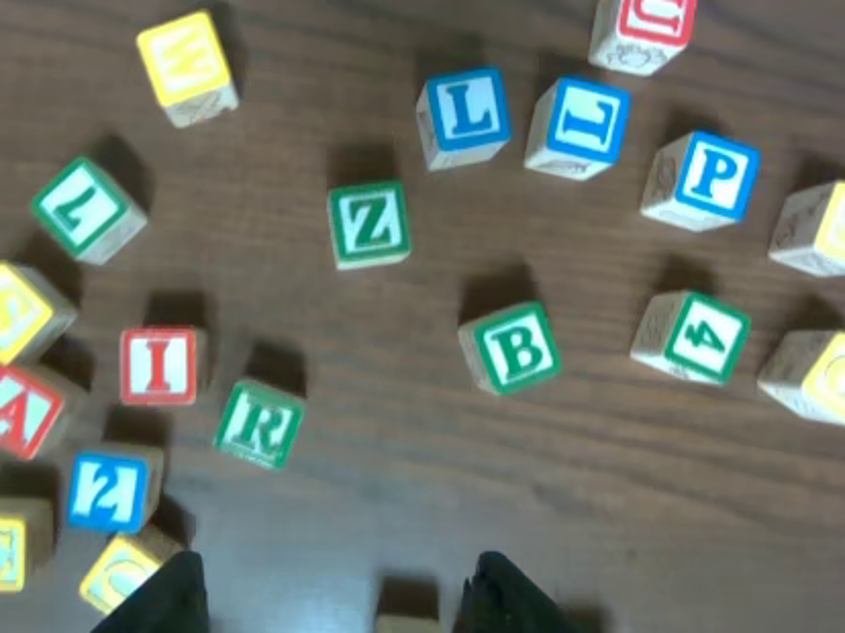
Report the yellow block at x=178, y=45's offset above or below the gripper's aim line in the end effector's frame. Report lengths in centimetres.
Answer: The TCP, moving up or down in the tool frame to center on the yellow block at x=178, y=45, needs to go 7 centimetres up.
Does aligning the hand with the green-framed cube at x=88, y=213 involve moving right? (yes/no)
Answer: No
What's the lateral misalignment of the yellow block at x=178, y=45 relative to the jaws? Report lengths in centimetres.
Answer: Roughly 6 centimetres to the left for the yellow block at x=178, y=45.
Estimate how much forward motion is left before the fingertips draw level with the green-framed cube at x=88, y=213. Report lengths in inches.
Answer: That'd be 7 inches.
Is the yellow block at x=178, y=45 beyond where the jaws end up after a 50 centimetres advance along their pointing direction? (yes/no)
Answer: No
